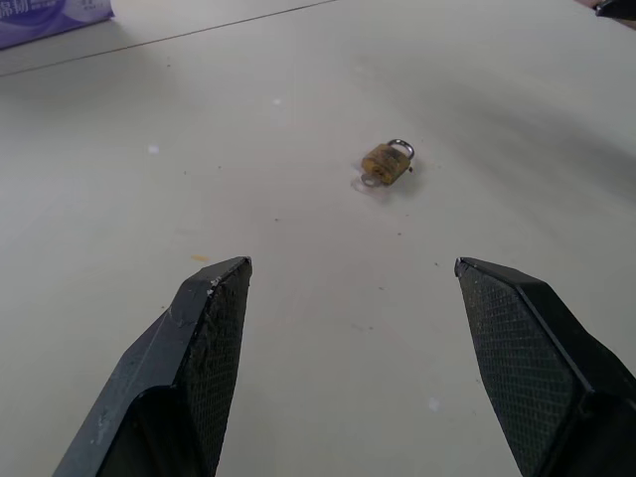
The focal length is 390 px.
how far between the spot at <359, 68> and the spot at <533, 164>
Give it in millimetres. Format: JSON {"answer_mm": 151}
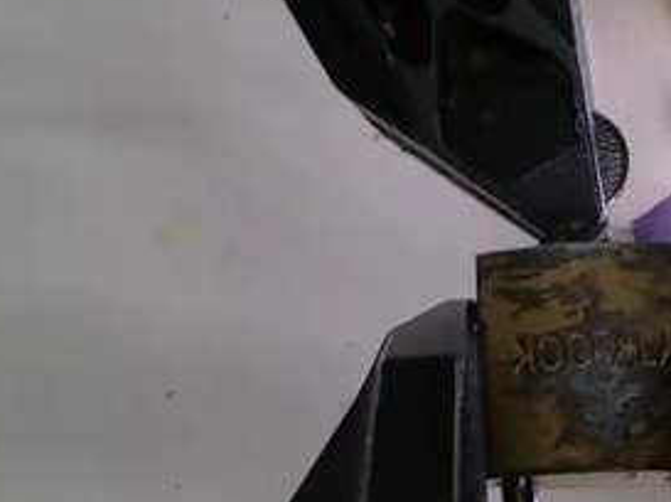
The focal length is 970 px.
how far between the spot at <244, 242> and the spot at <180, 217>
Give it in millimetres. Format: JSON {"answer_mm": 16}
